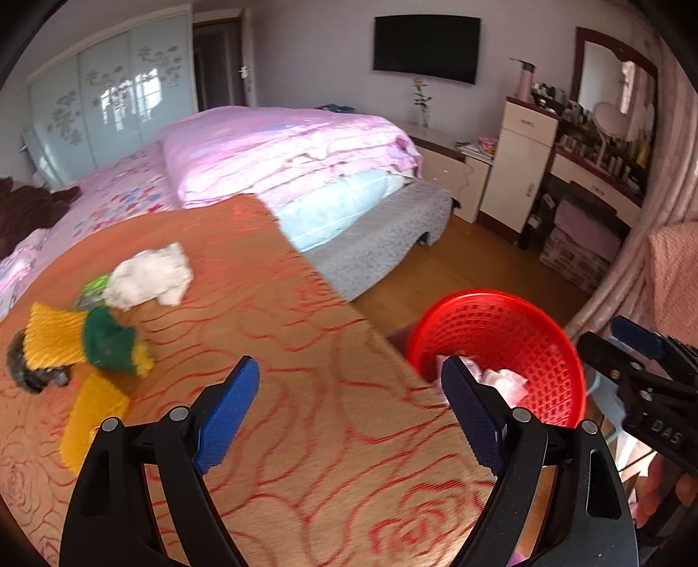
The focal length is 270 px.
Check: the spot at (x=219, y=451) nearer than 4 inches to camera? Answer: Yep.
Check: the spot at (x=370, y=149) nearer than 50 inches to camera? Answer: Yep.
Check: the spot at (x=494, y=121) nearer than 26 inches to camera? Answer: Nope.
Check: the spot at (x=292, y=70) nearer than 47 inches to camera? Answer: Nope.
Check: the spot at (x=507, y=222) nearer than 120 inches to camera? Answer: Yep.
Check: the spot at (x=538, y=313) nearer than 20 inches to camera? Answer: Yep.
